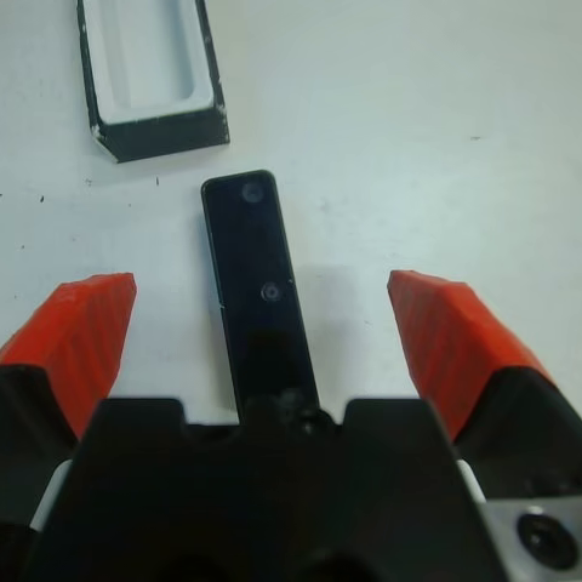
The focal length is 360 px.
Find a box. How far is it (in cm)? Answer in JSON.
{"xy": [147, 76], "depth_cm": 14.8}
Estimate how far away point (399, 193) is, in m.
0.144
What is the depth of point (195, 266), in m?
0.143
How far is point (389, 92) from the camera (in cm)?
14.9
